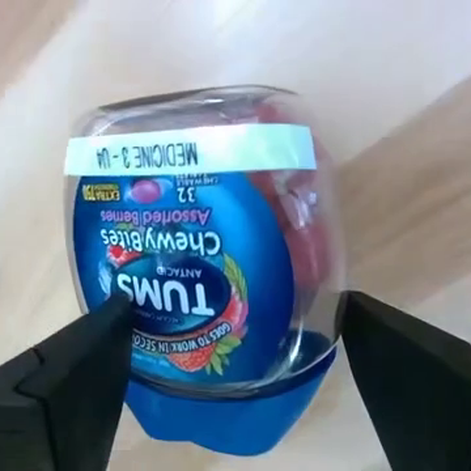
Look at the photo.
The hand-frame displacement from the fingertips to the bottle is nine millimetres left, twenty-five millimetres up and ten millimetres back.
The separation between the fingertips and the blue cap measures twenty-seven millimetres.
